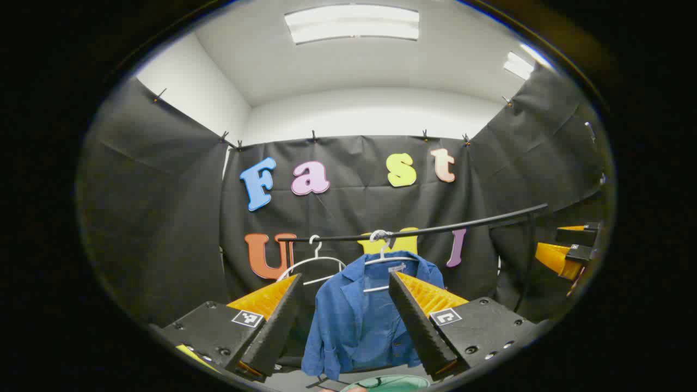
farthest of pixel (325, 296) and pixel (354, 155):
pixel (354, 155)
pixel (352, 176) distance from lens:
0.99 m
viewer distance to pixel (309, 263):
0.81 m
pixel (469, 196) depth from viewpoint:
0.82 m
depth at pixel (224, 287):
0.66 m
